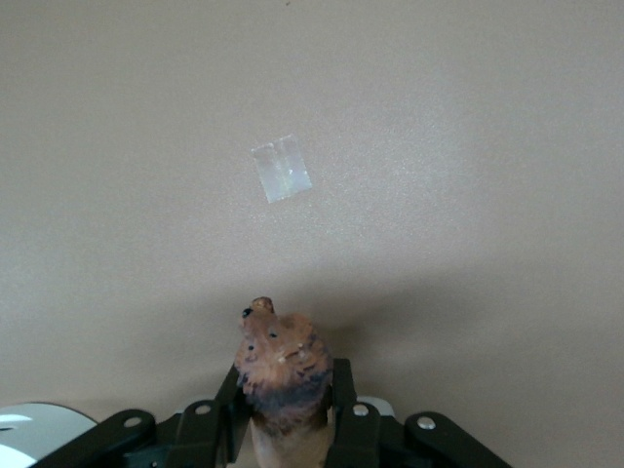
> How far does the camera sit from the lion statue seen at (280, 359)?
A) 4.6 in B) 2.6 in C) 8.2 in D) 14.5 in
A
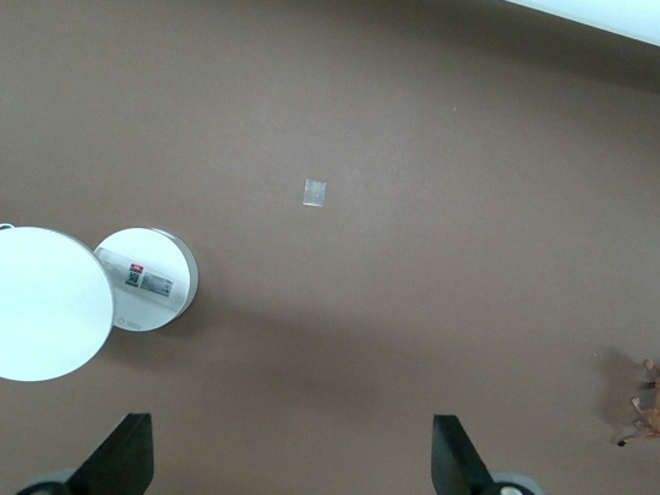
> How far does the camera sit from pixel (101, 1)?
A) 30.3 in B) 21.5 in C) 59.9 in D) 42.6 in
B
